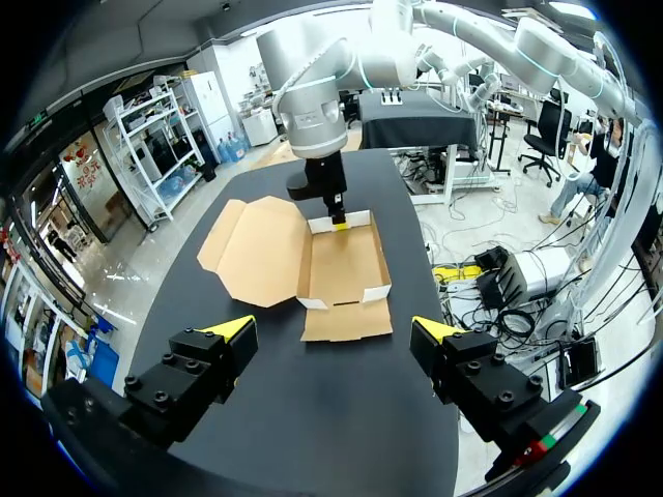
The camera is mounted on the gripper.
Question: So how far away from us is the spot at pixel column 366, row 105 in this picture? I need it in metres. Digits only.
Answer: 1.46

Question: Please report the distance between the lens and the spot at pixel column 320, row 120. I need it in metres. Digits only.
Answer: 0.28

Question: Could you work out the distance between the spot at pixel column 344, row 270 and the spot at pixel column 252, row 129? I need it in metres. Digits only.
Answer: 4.04

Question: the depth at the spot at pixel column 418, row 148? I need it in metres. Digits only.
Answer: 2.03

